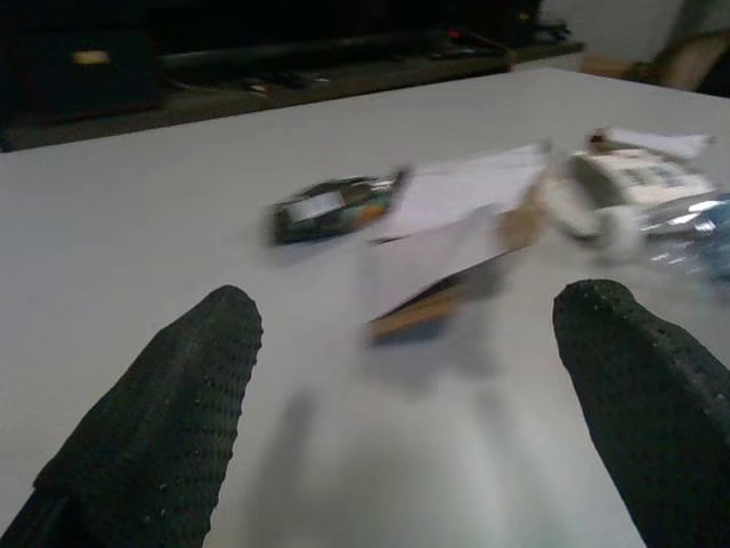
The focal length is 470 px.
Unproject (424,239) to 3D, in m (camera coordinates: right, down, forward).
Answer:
(0.033, -0.019, 0.265)

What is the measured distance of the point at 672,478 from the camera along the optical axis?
6.5 cm

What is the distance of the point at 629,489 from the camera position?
7.4cm

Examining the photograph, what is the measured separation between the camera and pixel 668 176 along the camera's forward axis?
31.2 cm

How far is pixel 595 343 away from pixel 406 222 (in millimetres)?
235

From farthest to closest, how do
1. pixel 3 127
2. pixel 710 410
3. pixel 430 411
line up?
pixel 3 127 > pixel 430 411 > pixel 710 410

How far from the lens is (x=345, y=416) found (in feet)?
0.622

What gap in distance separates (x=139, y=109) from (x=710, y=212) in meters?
0.998

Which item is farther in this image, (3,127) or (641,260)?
(3,127)

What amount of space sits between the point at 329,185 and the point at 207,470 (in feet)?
0.837

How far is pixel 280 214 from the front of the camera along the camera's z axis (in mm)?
291

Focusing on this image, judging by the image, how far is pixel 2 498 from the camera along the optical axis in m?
0.160

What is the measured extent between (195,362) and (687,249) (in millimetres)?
325

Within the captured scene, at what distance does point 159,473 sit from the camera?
0.197 ft

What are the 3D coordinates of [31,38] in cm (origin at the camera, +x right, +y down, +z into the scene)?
(-58.8, -40.9, 80.4)

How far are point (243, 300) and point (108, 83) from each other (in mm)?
1006

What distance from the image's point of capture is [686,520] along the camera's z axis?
0.204 feet

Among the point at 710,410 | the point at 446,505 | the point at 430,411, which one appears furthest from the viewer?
the point at 430,411

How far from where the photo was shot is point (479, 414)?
0.190 metres

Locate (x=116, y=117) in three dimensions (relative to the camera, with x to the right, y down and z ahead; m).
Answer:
(-0.501, -0.310, 0.917)

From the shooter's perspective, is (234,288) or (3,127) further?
(3,127)

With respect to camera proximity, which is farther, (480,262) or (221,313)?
(480,262)

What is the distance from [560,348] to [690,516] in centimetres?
4.2
